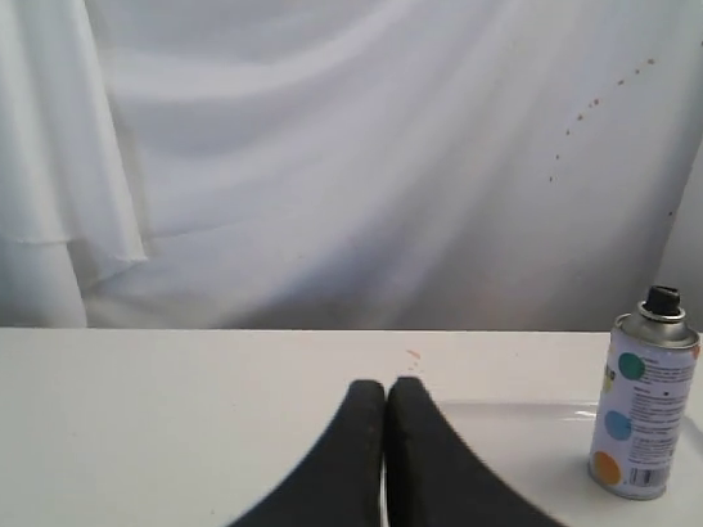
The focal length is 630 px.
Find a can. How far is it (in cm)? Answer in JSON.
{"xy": [654, 346], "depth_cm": 46.8}
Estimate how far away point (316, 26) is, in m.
0.799
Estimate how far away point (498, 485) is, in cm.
8.1
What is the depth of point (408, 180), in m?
0.886
